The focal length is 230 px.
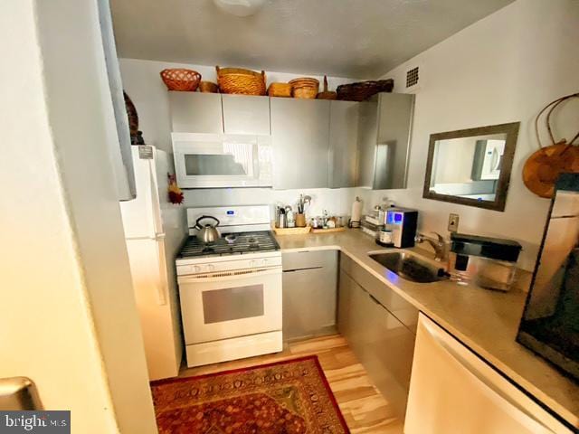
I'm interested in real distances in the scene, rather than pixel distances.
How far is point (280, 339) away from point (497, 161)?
1.94 m

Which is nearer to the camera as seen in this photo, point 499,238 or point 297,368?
point 499,238

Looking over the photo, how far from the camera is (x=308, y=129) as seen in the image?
2029 millimetres

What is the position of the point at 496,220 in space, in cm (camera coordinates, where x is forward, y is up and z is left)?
(137, -2, -122)

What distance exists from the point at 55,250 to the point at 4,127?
16 centimetres

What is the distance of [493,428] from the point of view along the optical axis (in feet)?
2.60

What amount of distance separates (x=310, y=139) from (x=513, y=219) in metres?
1.48

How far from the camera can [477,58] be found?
4.68 ft

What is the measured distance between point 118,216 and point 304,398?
5.59ft

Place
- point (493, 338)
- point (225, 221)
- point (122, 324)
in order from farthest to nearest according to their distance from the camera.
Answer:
point (225, 221), point (493, 338), point (122, 324)

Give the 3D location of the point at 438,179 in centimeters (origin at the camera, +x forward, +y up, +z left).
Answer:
(174, 28, -112)

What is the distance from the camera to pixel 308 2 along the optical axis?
1236 mm

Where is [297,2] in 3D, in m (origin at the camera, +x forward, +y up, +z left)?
(1.24, 1.15, -0.04)

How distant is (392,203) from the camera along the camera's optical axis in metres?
2.18

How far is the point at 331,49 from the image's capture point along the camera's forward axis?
5.68 ft

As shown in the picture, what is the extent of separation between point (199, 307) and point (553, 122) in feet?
7.66

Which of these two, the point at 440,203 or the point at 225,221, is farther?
the point at 225,221

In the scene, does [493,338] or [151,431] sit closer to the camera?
[151,431]

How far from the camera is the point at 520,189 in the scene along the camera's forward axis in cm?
125

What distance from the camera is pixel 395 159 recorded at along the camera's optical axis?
1.96 m

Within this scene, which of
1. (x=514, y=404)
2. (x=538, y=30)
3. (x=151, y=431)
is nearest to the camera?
(x=151, y=431)

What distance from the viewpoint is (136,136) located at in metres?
1.54

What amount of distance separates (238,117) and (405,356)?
1995mm
